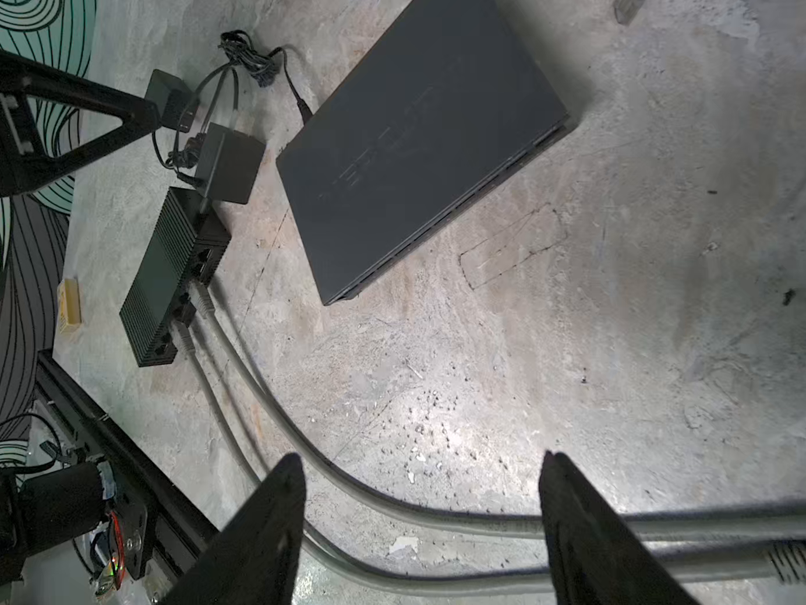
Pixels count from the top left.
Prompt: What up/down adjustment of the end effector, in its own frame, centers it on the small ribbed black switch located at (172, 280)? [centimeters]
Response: down: 8.1

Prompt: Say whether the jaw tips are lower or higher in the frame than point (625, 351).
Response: lower

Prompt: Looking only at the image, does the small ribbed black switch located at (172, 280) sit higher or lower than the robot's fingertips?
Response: higher

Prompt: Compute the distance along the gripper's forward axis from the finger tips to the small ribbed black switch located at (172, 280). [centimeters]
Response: 22.0

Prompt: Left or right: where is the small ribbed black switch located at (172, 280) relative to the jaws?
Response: left

